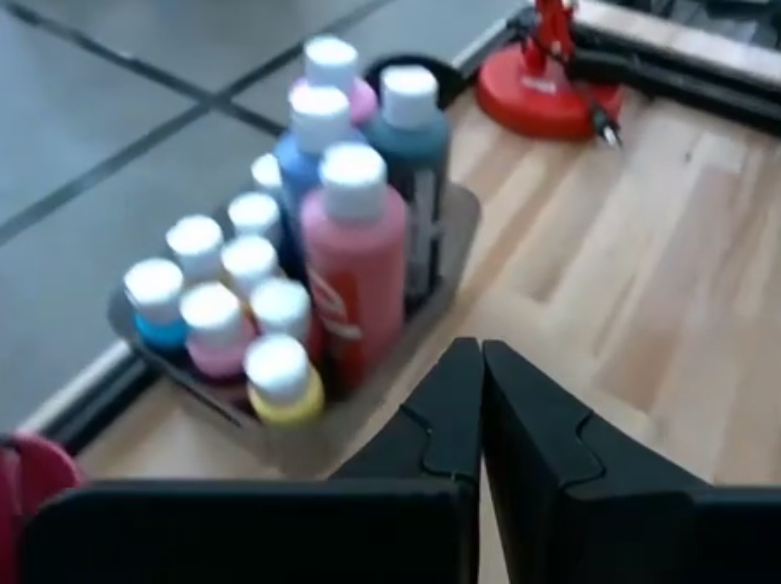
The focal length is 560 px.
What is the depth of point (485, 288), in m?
0.418
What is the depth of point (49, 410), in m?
0.322
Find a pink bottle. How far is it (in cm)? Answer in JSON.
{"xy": [352, 212], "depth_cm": 24.7}
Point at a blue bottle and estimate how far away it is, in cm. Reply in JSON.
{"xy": [407, 130], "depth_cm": 29.6}
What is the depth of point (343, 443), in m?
0.323
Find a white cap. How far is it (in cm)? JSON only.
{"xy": [154, 276], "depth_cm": 27.7}
